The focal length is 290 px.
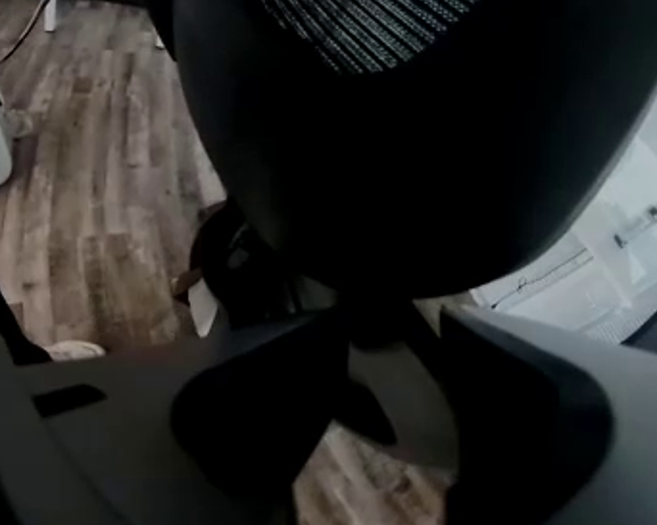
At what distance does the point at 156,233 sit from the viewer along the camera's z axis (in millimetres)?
1135

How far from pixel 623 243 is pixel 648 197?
253mm

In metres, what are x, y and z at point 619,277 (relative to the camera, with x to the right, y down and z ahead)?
(1.233, 0.171, 0.910)

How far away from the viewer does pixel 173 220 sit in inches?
46.92

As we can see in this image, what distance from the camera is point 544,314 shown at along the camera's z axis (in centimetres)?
122.1

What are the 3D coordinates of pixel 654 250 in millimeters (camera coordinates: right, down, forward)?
(1450, 79, 841)

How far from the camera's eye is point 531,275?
1.224 meters

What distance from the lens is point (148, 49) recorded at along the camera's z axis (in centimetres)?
147.0

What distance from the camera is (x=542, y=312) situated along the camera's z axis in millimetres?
1227

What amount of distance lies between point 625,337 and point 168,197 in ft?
6.828

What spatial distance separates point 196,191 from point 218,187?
0.102 meters

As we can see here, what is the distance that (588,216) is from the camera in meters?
1.004

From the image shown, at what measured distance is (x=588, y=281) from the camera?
3.265ft

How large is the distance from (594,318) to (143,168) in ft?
6.944

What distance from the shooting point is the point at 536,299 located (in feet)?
4.024

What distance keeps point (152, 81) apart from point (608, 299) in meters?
2.590

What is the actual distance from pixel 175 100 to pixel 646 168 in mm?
2460

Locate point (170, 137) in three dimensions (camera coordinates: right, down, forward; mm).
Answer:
(-817, -558, 1335)
